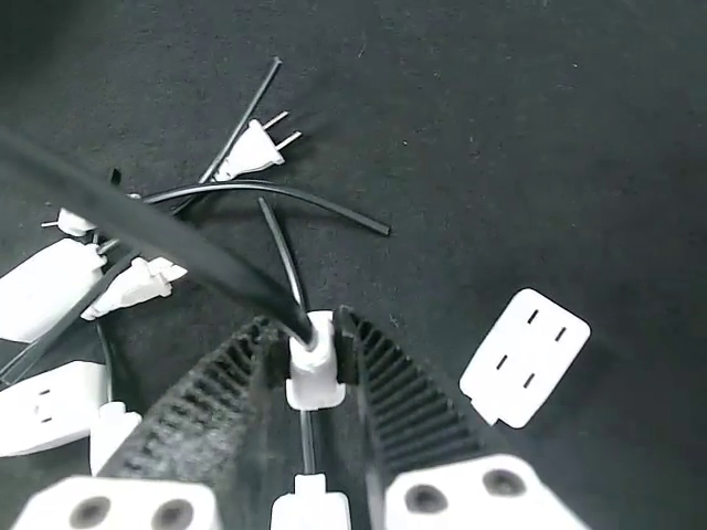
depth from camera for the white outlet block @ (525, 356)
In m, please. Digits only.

0.190

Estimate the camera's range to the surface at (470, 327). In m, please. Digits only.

0.217

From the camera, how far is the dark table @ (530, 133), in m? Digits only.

0.242

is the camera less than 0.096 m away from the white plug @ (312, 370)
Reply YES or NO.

NO

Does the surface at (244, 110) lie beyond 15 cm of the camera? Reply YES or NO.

YES

